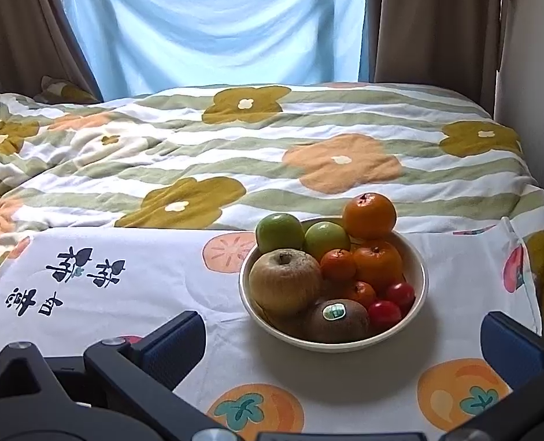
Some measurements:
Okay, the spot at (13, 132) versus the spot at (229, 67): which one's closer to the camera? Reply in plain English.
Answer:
The spot at (13, 132), by the look of it.
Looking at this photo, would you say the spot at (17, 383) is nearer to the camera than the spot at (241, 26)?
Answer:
yes
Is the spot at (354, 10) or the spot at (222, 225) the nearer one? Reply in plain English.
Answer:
That would be the spot at (222, 225).
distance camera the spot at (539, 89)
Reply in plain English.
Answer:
3.5 ft from the camera.
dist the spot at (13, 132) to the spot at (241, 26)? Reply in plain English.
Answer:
It's about 3.2 ft.
